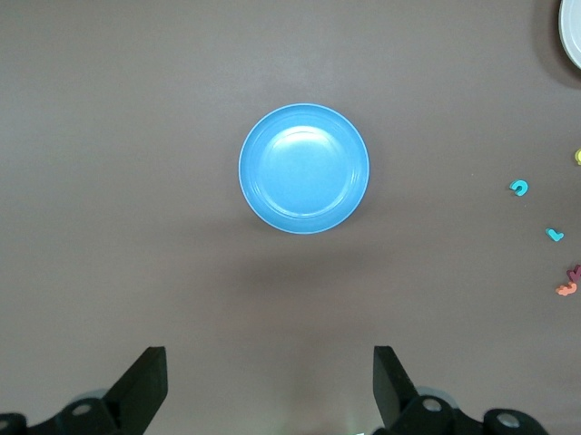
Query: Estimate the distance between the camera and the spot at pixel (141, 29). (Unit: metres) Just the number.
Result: 0.510
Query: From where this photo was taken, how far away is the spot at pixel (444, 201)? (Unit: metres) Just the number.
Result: 0.568
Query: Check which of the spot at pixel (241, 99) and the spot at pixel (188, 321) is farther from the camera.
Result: spot at pixel (188, 321)
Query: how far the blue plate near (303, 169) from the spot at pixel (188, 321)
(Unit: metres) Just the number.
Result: 0.333
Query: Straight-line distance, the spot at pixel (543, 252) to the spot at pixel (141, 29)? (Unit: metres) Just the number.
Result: 0.729
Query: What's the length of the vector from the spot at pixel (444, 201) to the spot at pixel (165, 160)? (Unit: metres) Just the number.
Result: 0.450
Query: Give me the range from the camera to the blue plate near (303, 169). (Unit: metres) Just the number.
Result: 0.551
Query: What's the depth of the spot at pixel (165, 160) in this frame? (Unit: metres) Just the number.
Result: 0.553
